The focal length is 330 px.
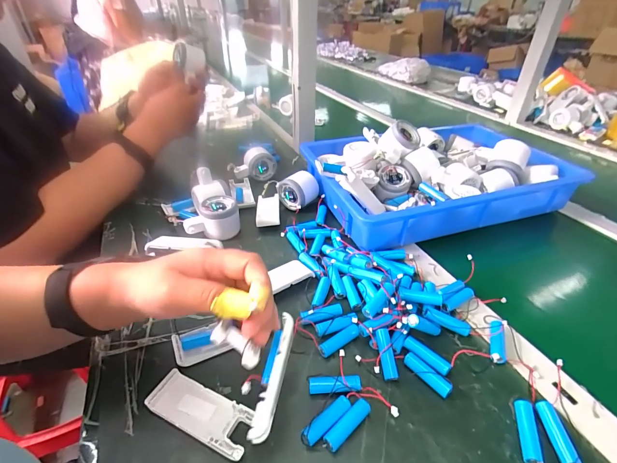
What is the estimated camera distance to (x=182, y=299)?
23.8 centimetres

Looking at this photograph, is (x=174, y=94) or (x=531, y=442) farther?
(x=174, y=94)

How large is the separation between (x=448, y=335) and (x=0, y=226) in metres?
0.601

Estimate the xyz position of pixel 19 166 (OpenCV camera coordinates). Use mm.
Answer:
(-451, -100, 514)

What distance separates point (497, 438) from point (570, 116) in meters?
0.962

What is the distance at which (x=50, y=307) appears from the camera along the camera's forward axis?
284mm

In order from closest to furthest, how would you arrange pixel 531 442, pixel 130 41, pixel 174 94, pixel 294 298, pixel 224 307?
pixel 224 307, pixel 531 442, pixel 294 298, pixel 174 94, pixel 130 41

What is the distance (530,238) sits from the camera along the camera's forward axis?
1.871 feet

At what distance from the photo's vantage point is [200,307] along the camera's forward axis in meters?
0.240

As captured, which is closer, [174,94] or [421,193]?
[421,193]

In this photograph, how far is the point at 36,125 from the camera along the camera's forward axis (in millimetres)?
646

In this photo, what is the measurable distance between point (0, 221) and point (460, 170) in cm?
70.0

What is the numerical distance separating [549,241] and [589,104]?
65.4 centimetres

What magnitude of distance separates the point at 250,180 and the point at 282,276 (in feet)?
0.981

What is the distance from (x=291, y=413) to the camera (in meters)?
0.312

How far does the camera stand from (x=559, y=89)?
39.98 inches

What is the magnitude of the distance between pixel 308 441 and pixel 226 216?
0.321 metres

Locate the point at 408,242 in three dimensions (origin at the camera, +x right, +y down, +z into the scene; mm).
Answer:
(149, 17, 493)

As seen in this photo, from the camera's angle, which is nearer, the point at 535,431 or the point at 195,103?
the point at 535,431

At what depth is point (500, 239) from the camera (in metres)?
0.587

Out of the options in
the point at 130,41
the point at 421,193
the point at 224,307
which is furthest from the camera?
the point at 130,41

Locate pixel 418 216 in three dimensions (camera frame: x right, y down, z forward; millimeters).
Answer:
(151, -21, 454)

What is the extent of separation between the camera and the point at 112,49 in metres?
1.650
